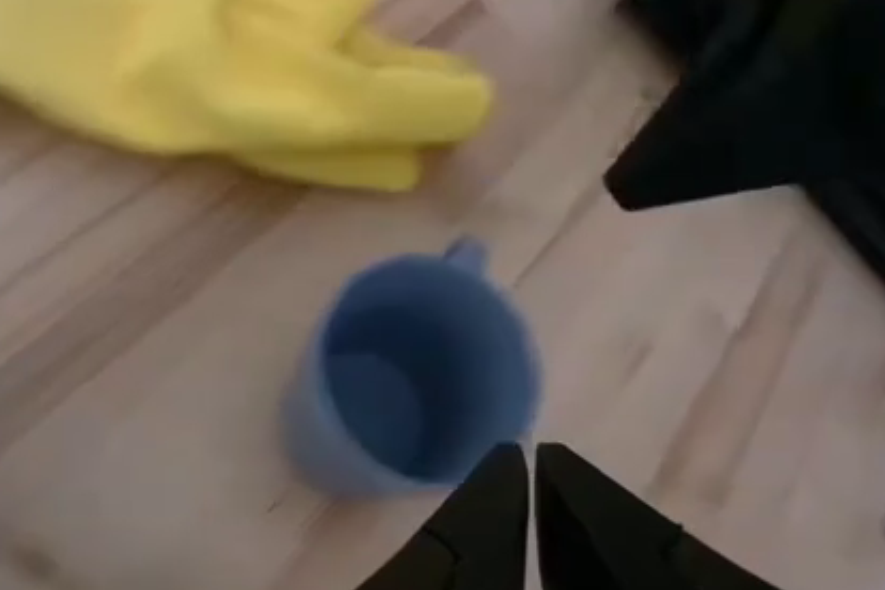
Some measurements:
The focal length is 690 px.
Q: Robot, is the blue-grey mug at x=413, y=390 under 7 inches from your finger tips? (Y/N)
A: N
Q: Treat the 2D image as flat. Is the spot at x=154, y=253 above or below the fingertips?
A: above
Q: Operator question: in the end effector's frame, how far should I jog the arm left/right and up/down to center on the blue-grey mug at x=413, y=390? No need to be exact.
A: 2 inches to the left; 3 inches down
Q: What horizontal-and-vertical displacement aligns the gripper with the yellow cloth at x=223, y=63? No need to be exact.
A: 5 inches to the left; 3 inches up
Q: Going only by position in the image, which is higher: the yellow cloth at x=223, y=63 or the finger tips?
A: the yellow cloth at x=223, y=63
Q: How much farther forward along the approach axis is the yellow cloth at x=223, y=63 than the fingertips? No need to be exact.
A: 9 inches
